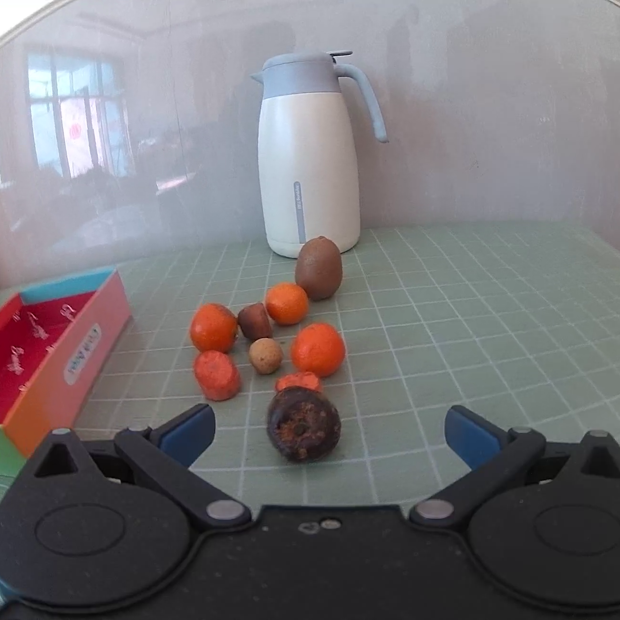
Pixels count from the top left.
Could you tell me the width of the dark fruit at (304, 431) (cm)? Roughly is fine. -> Just about 4 cm.
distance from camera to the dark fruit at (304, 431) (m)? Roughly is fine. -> About 0.19 m.
